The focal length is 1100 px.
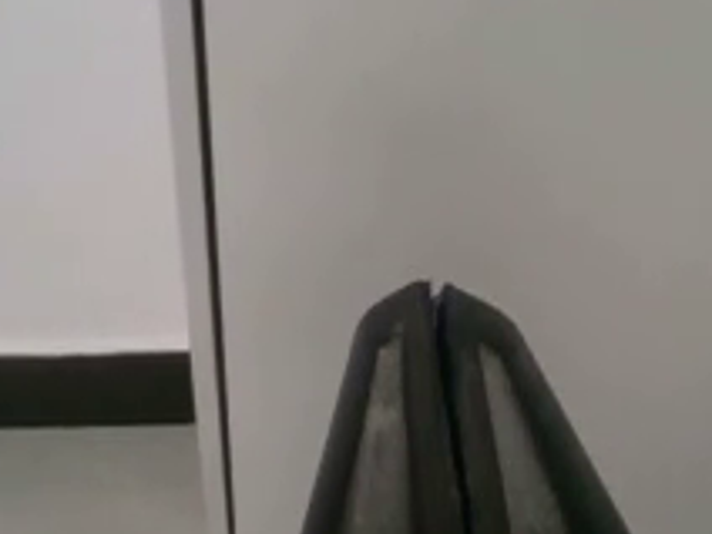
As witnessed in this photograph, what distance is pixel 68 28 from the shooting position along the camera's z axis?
0.531m

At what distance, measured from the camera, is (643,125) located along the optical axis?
0.316 metres

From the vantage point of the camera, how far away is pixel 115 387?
0.657 metres

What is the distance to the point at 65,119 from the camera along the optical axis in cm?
55.8

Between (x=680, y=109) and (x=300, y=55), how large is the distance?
0.109 metres

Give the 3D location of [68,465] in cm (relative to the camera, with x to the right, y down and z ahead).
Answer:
(-17.7, 12.1, 65.0)

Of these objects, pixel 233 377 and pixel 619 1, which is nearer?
pixel 619 1

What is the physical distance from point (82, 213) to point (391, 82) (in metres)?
0.334

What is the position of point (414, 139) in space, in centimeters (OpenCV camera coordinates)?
(1.6, -3.5, 31.1)

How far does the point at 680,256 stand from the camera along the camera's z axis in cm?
34.8

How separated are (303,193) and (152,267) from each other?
315 mm

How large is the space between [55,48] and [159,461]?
0.839 feet

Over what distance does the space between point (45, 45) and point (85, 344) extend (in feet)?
0.615

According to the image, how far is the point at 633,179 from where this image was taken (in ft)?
1.074

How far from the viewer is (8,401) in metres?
0.654

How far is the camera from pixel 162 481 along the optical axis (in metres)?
0.650

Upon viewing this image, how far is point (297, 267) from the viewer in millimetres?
335

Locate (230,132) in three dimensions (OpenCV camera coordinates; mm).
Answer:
(-35, -36, 303)

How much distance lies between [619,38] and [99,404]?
455mm
